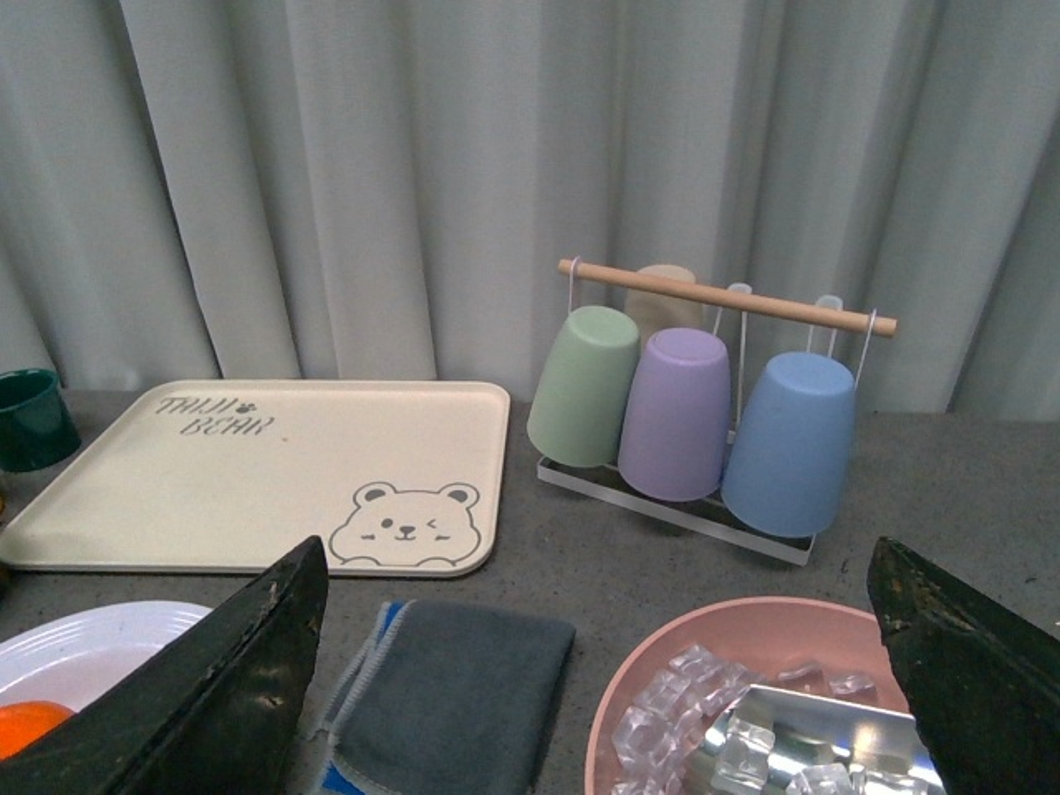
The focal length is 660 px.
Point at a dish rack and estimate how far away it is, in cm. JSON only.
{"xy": [708, 517], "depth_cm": 50.4}
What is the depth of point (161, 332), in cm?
67.4
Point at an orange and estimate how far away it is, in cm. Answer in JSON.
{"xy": [27, 721], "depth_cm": 32.3}
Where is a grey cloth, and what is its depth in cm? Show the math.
Location: (439, 711)
Endpoints: (337, 692), (550, 709)
Span in pixels = √((550 − 337)² + (709 − 692)²) = 214 px
Physical span ≈ 12.4 cm
Depth = focal length × physical span ÷ span in pixels = 660 × 12.4 ÷ 214 = 38.2 cm
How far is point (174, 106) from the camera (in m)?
0.528
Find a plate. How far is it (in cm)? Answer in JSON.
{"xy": [68, 661], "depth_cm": 39.1}
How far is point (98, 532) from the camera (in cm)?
52.3
